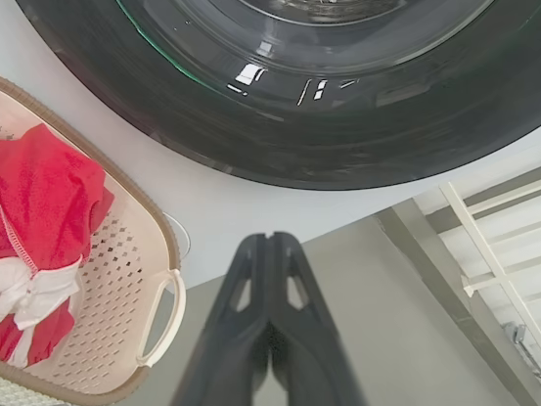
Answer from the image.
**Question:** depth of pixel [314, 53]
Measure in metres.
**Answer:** 0.409 m

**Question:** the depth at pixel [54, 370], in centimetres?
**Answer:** 47.3 cm

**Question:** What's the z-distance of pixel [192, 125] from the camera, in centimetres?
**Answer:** 40.9 cm

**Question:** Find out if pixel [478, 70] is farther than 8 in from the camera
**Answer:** Yes

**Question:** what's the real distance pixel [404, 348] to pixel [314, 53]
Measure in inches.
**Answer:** 44.7 in

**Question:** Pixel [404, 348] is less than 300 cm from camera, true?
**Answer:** Yes

